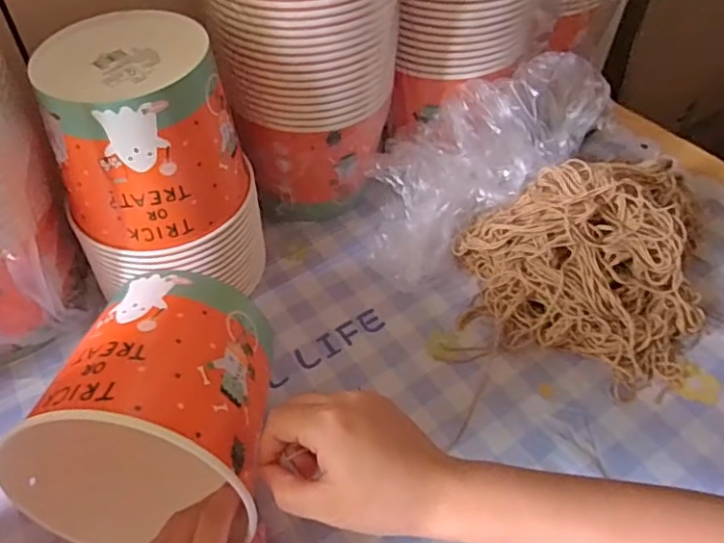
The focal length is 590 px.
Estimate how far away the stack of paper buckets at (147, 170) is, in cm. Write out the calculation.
Edges: (162, 10), (244, 294)
Physical size ≈ 25.2 cm
Size in the image = sqrt((244 - 162)^2 + (294 - 10)^2) = 296 px
Depth = focal length * physical size / size in the image = 590 * 25.2 / 296 = 50.2 cm
